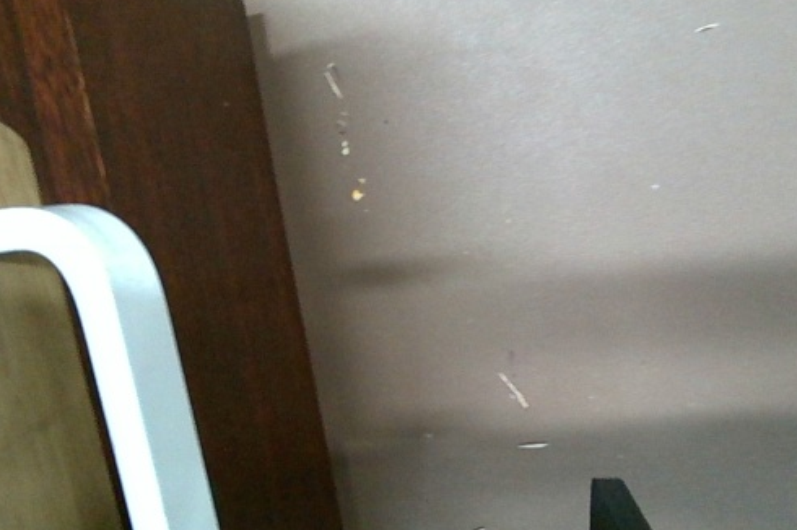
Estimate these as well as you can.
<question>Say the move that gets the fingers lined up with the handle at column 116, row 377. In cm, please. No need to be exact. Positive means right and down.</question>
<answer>[-5, -5]</answer>
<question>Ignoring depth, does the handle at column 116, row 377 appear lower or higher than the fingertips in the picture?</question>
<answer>higher</answer>
